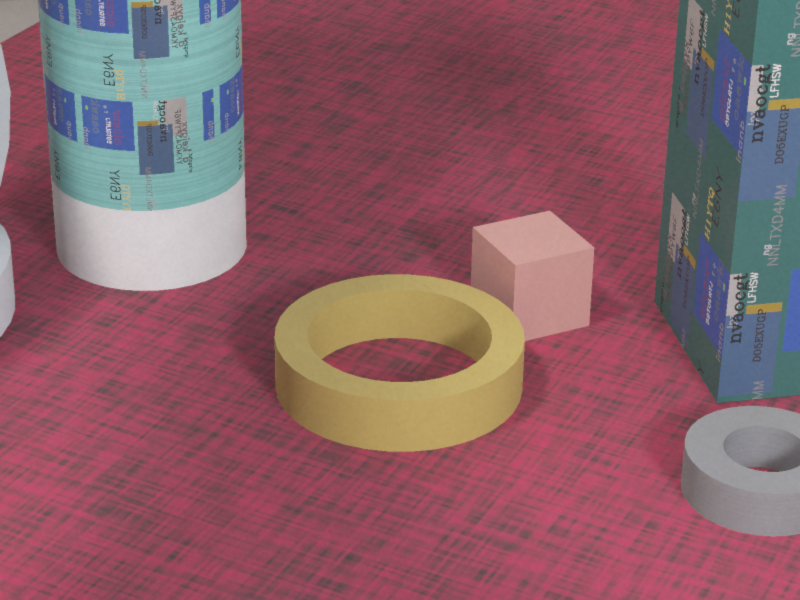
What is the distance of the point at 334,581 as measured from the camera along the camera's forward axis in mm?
758

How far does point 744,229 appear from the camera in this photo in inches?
32.58

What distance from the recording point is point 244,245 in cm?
97.6

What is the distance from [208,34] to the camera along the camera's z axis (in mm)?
899

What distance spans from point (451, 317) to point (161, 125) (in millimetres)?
150

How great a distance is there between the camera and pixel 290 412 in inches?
33.57

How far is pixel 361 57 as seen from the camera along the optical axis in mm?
1183

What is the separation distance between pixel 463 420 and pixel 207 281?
173 millimetres

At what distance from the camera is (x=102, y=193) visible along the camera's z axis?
0.92m

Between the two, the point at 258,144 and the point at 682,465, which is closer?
the point at 682,465

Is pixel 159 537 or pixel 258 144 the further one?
pixel 258 144

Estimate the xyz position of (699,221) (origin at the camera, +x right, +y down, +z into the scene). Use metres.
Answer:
(0.124, -0.032, 0.869)

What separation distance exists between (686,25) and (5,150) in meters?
0.29

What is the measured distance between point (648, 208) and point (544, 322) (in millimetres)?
138

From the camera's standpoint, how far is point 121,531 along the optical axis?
2.567 ft

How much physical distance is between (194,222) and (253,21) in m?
0.32

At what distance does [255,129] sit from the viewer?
43.16 inches

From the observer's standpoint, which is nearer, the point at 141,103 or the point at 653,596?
the point at 653,596

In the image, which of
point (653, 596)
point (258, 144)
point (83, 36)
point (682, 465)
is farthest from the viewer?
point (258, 144)

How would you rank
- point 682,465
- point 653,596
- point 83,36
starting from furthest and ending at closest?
point 83,36 > point 682,465 > point 653,596

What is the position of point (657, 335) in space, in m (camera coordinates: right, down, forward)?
(0.112, 0.015, 0.915)

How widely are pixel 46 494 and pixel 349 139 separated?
34.2 centimetres

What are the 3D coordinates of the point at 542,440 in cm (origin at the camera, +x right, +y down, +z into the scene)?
(5.7, 5.6, 84.1)
